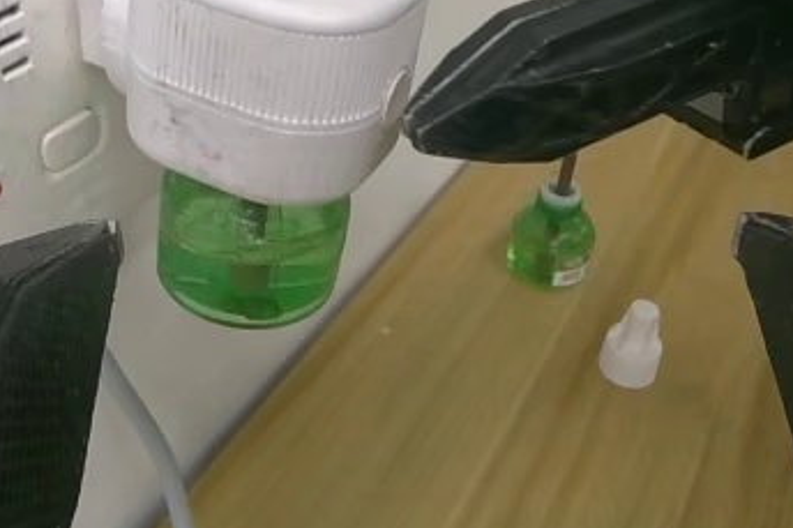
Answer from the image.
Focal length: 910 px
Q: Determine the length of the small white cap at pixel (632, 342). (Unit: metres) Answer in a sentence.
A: Measured along its longest side, the small white cap at pixel (632, 342) is about 0.044 metres.
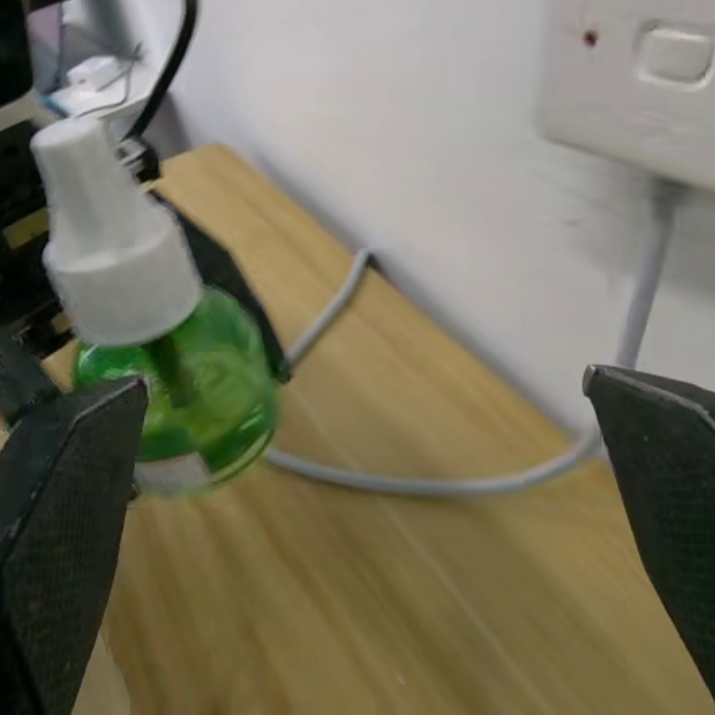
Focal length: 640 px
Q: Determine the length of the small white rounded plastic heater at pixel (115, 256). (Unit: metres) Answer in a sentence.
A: Measured along its longest side, the small white rounded plastic heater at pixel (115, 256) is about 0.045 metres.
